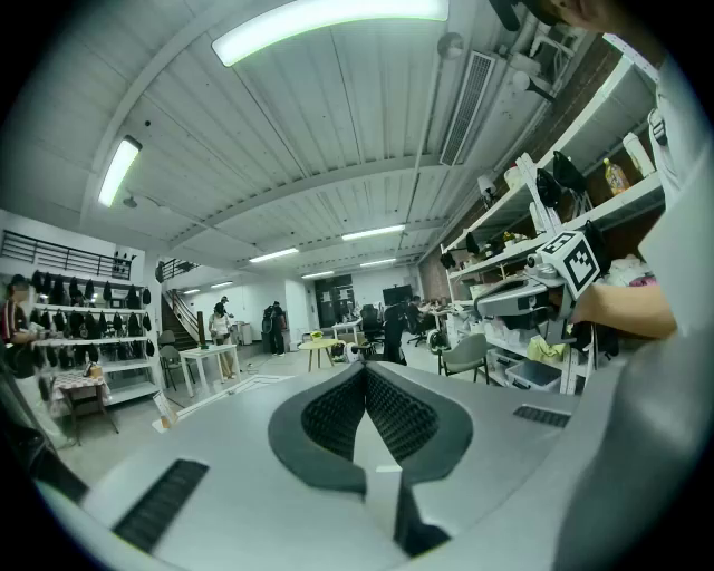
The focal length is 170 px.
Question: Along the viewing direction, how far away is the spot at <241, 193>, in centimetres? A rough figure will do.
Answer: roughly 191 cm

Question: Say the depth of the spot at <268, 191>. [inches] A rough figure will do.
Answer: roughly 79 in

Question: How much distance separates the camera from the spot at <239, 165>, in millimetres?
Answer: roughly 1456 mm

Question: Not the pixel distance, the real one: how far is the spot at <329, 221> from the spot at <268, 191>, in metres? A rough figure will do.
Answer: roughly 1.37 m

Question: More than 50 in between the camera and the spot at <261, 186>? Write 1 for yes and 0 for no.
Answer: 1

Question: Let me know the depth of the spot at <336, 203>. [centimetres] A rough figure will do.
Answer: roughly 264 cm

